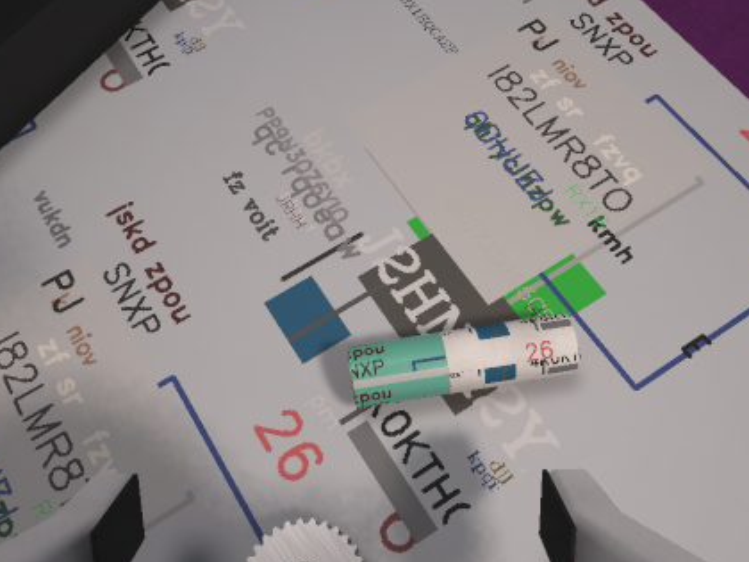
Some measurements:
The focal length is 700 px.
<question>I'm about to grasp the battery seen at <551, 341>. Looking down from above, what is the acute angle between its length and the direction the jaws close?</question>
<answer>~8 deg.</answer>
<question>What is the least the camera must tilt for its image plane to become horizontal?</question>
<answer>~26 deg.</answer>
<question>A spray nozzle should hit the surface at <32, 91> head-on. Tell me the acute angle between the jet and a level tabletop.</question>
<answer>~0 deg.</answer>
